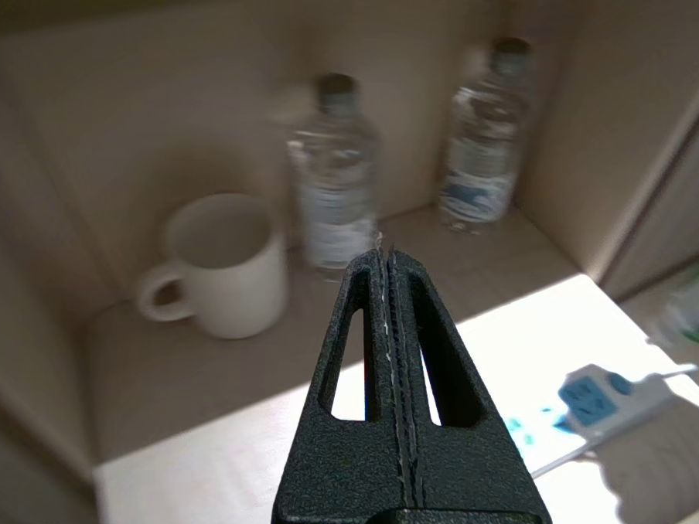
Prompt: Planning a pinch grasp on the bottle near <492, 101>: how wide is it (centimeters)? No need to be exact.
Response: 7 cm

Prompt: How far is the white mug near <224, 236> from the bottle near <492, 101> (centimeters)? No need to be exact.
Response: 26 cm

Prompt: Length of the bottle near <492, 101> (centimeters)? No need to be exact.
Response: 19 cm

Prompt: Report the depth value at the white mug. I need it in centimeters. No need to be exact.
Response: 44 cm

